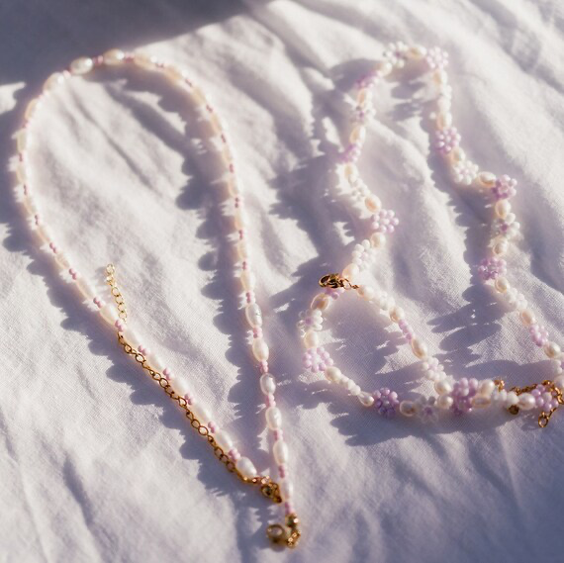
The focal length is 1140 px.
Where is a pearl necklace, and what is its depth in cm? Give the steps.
Position in the image: (119, 311)
Endpoints: (75, 61), (289, 544)
Size in the image = sqrt((289 - 75)^2 + (544 - 61)^2) = 528 px
Physical size ≈ 16.0 cm
Depth = focal length * physical size / size in the image = 1140 * 16.0 / 528 = 34.5 cm
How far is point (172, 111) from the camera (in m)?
0.382
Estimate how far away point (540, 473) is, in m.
0.323
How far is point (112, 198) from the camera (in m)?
0.367
